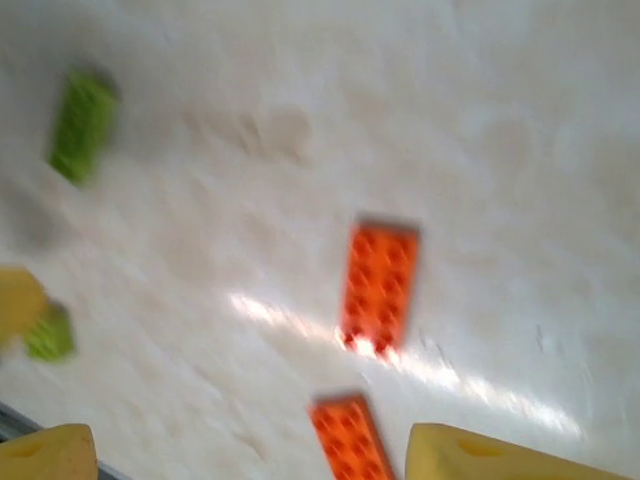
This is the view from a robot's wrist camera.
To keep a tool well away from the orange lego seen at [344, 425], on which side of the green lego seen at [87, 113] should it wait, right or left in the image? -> left
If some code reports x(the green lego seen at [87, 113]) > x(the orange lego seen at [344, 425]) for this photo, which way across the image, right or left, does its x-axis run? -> left
